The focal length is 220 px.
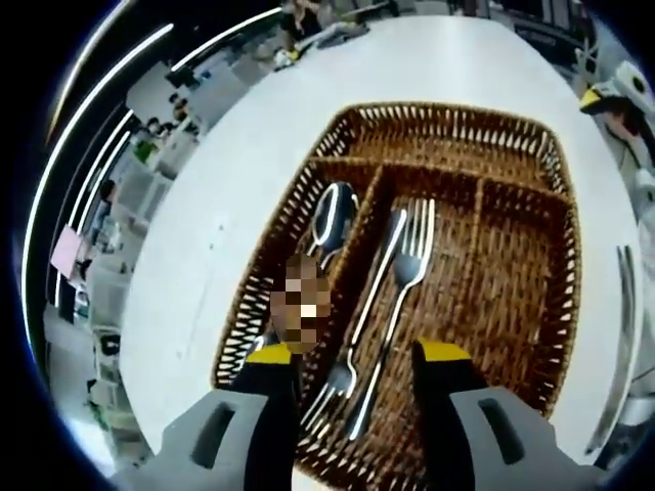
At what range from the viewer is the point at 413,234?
0.481 feet

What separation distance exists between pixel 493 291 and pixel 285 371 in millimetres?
132

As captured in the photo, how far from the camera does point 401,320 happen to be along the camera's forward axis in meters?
0.137

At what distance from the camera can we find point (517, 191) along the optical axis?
0.109 m

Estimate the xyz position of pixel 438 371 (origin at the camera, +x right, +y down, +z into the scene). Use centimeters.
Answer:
(3.8, 5.0, 7.4)

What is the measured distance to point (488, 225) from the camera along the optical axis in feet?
0.420

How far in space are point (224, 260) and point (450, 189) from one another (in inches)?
9.16

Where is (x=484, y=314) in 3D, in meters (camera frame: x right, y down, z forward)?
(0.090, 0.042, 0.118)

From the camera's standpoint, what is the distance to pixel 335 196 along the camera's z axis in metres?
0.160

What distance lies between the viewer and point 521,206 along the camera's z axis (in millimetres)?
115

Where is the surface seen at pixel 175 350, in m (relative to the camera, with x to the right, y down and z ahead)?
(-0.280, 0.161, 0.241)

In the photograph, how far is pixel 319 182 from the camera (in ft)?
0.595

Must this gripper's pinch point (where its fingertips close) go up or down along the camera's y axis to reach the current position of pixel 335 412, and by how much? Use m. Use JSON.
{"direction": "down", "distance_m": 0.075}

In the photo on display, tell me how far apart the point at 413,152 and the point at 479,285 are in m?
0.117

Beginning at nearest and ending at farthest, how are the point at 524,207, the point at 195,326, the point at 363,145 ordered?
the point at 524,207 → the point at 363,145 → the point at 195,326

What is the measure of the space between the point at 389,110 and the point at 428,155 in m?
0.062

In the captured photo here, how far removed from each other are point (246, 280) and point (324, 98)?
220 millimetres

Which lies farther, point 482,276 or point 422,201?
point 422,201

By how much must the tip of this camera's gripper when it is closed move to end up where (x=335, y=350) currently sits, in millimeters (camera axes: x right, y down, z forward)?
(-6, 21, 21)

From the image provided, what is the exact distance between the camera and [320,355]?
0.456ft

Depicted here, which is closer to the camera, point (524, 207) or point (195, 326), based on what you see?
point (524, 207)

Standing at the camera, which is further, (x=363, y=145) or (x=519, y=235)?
(x=363, y=145)

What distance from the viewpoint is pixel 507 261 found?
0.389 ft

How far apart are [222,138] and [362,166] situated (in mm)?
289

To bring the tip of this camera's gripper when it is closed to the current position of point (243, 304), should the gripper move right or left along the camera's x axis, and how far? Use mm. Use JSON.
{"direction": "left", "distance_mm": 83}

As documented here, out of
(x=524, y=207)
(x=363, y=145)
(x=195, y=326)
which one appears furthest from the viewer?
(x=195, y=326)

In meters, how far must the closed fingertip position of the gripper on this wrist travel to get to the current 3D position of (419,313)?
0.052
